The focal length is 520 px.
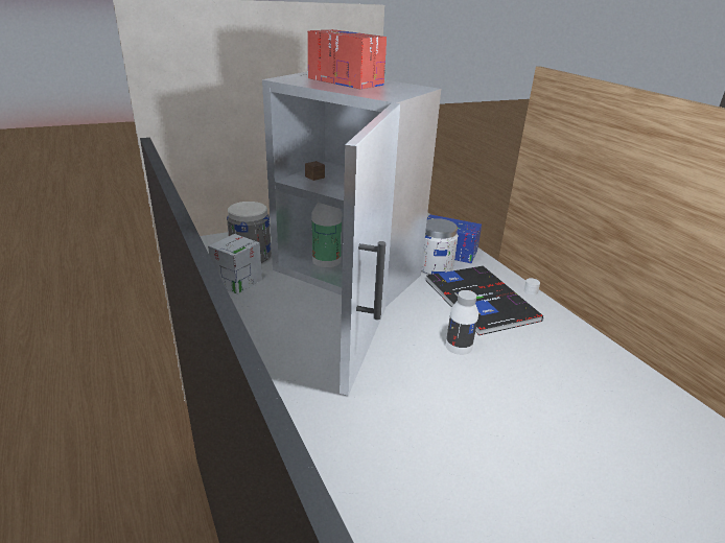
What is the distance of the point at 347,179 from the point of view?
622mm

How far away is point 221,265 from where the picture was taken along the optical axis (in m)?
1.01

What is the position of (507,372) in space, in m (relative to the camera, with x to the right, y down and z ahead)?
(0.237, 0.165, 0.848)

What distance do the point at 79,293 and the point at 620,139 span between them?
2209mm

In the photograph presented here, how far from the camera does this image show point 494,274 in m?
1.14

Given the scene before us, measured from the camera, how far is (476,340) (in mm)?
921

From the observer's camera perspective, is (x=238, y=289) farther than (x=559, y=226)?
No

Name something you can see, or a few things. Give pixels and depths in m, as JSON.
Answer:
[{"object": "bottle", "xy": [326, 235], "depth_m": 1.063}, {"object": "box", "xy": [237, 262], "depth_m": 0.999}, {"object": "jar", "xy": [439, 246], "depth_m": 1.084}]

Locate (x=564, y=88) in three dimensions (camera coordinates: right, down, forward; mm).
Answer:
(532, -482, 1382)

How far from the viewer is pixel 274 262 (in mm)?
1103

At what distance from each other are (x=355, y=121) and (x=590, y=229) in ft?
2.38

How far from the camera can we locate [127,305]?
2.29 meters

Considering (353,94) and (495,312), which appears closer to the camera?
(353,94)

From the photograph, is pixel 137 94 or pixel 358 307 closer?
pixel 358 307

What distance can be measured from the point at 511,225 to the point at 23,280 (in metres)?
2.17

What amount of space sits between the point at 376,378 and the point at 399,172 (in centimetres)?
34.4

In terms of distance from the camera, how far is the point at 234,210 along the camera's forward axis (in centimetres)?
109.5

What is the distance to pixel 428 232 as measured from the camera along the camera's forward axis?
3.552ft
